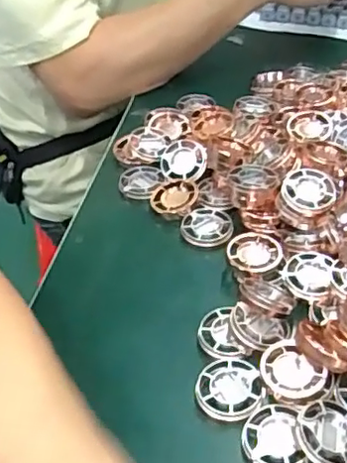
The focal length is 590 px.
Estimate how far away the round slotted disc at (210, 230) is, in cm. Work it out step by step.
Opposite edges: (179, 228), (234, 228)
True size ≈ 4.2 cm
Size in the image = 234 − 179 = 55 px
Distance from the camera = focal length × true size ÷ size in the image = 590 × 4.2 ÷ 55 = 45.1 cm
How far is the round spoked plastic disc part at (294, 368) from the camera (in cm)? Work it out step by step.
Opposite edges: (259, 372), (329, 372)
True size ≈ 4.1 cm
Size in the image = 329 − 259 = 70 px
Distance from the camera = focal length × true size ÷ size in the image = 590 × 4.1 ÷ 70 = 34.6 cm
